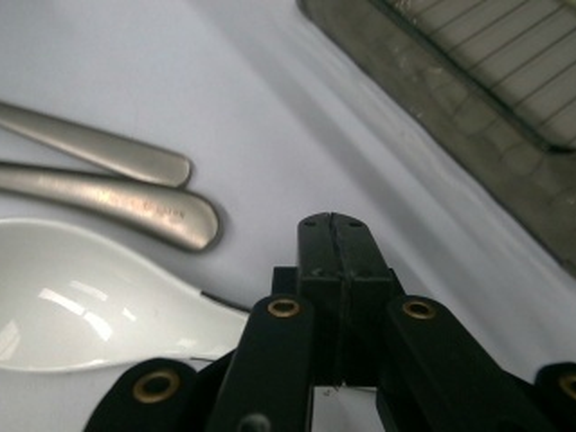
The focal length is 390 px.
Of the spot at (249, 384) and the white spoon at (44, 294), the one sitting further away is the white spoon at (44, 294).
Of the spot at (398, 94) and the spot at (182, 359), the one sitting further away is the spot at (398, 94).
Of the spot at (450, 119) and the spot at (189, 80), the one sitting further away is the spot at (189, 80).
Of the spot at (346, 141) and the spot at (35, 224), the one sitting further away is the spot at (346, 141).
The actual distance between the spot at (35, 224) and the white spoon at (44, 294) is close to 2.7 cm.
